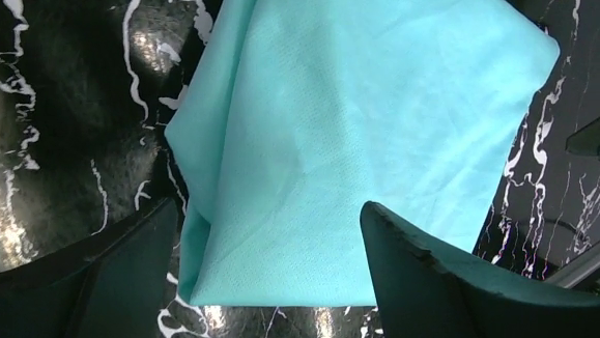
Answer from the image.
By how much should the gripper move forward to bring its tips level with the teal cloth at <363, 75>? A rough figure will do. Say it as you would aloud.
six centimetres
is the teal cloth at <363, 75> left of the jaws
(Y/N)
N
